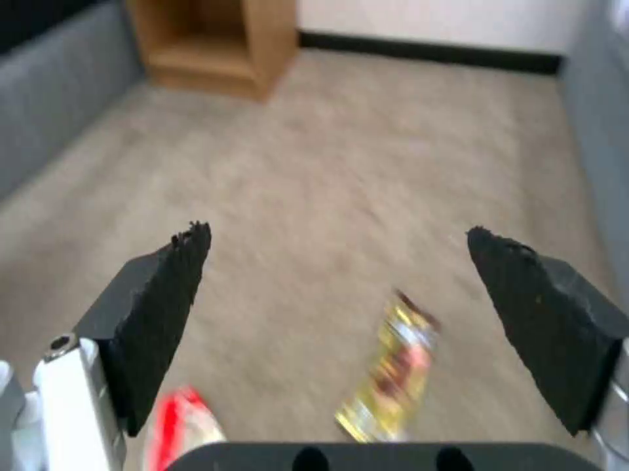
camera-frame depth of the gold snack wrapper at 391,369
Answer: It's 18.5 inches away.
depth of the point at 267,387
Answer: It's 18.7 inches away.
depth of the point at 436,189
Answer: It's 27.5 inches away.
